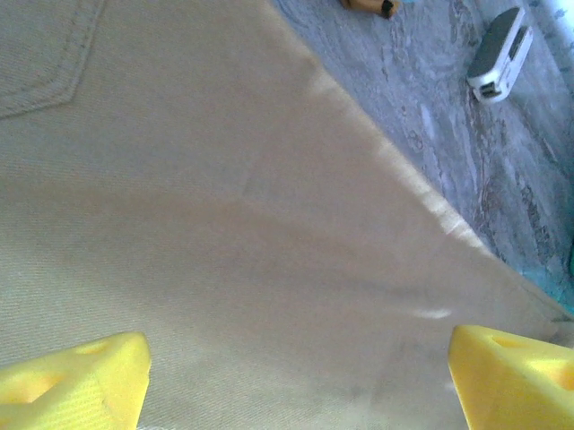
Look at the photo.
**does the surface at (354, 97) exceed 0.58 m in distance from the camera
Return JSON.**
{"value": false}

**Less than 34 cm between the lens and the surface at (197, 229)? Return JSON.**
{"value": true}

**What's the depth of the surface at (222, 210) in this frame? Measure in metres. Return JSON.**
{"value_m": 0.20}

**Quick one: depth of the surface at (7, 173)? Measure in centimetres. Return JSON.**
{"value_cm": 15}

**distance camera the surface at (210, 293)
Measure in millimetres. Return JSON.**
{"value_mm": 200}

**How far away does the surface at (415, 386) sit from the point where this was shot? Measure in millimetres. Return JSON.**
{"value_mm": 302}

